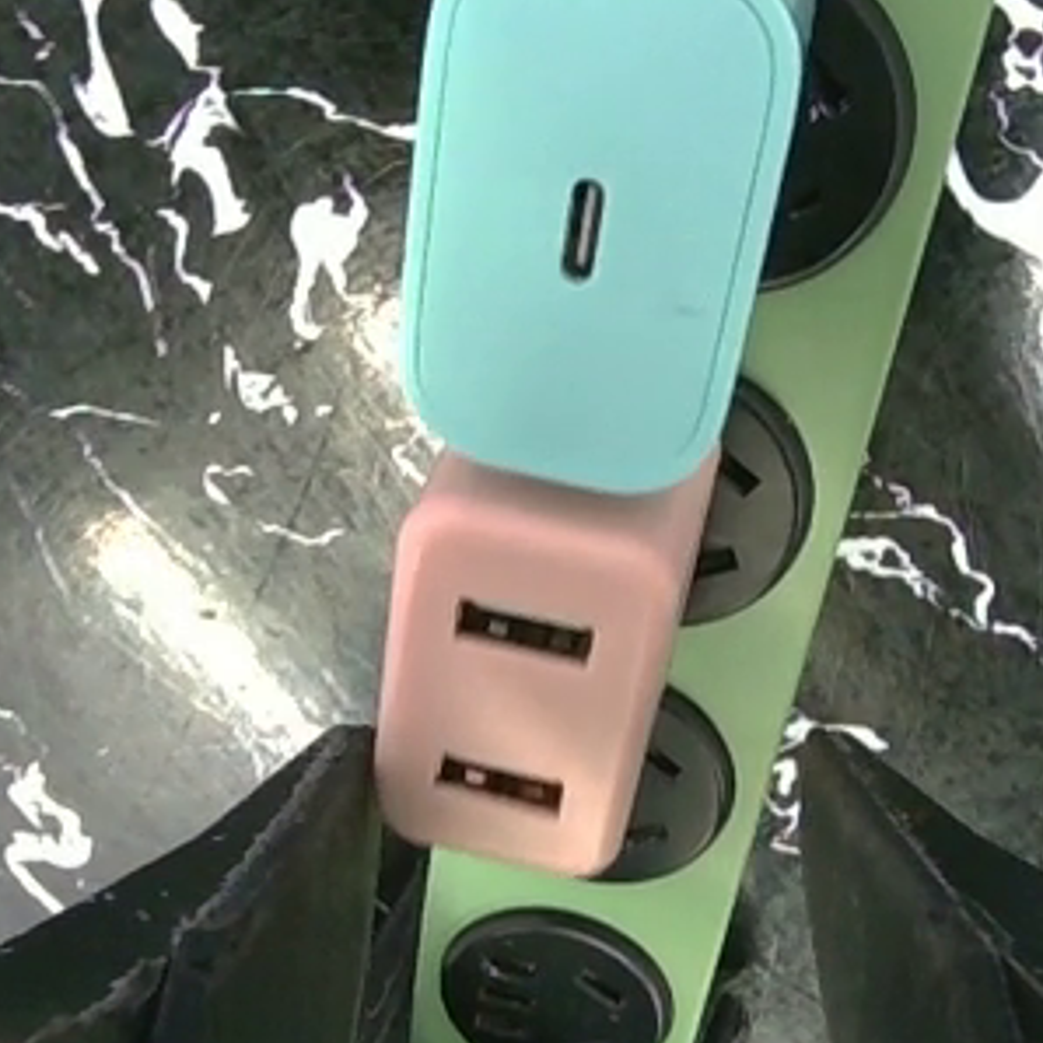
Which of the socket or the teal plug seen at [600, 201] survives longer if the picture is cropped downward from its top?
A) the socket B) the teal plug
Answer:
A
Starting at the middle of the photo, does the path to the socket head towards or away from the left border?
A) away from B) towards
Answer:
A
If a reach ended at the socket instead of the pink plug seen at [537, 680], which way must the arm go to fix it, right or left?
A) right B) left
Answer:
B
If the camera fired its flash, would the socket catch more of that light than the teal plug seen at [600, 201]?
A) no B) yes
Answer:
A
If pixels are streamed from the bottom row upward, does the pink plug seen at [537, 680] arrive after the socket?
A) yes B) no
Answer:
B
